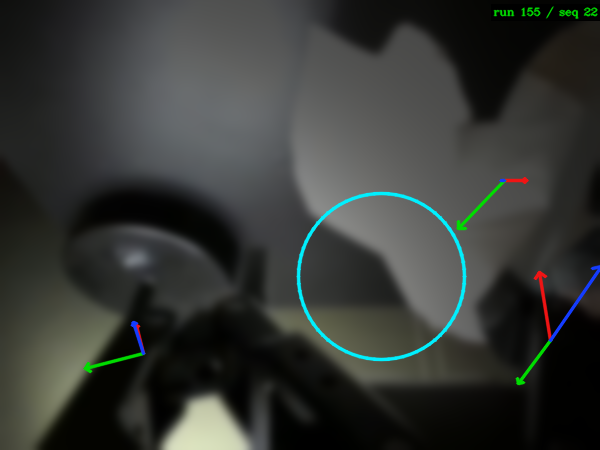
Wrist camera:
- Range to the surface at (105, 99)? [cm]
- 25.1 centimeters
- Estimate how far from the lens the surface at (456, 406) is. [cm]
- 9.2 centimeters
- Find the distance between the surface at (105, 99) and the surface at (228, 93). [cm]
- 6.8 centimeters
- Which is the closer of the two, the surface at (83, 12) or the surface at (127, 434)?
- the surface at (127, 434)
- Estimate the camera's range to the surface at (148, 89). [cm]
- 24.5 centimeters
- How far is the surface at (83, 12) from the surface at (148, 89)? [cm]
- 4.6 centimeters
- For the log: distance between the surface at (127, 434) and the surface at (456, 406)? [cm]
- 6.0 centimeters
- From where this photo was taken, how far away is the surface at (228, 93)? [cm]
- 24.4 centimeters
